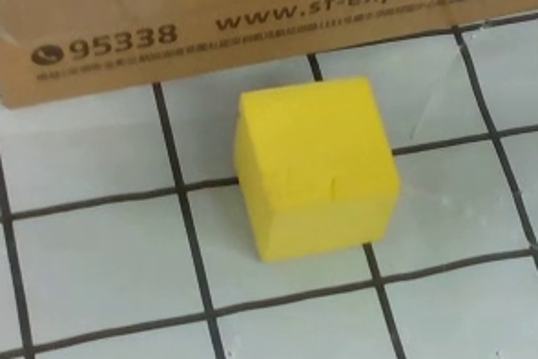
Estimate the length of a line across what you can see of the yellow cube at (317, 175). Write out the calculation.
Real size ≈ 5.0 cm
Edges: (299, 84), (333, 251)
Size in the image = √((333 - 299)² + (251 - 84)²) = 170 px
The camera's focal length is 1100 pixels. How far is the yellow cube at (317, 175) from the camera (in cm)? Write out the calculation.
Depth = focal length · real size / size in the image = 1100 · 5.0 / 170 = 32.4 cm
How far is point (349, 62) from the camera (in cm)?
36.1
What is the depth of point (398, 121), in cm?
35.4
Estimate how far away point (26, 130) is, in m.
0.34
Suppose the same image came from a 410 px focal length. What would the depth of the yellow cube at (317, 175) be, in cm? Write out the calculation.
Depth = focal length · real size / size in the image = 410 · 5.0 / 170 = 12.1 cm
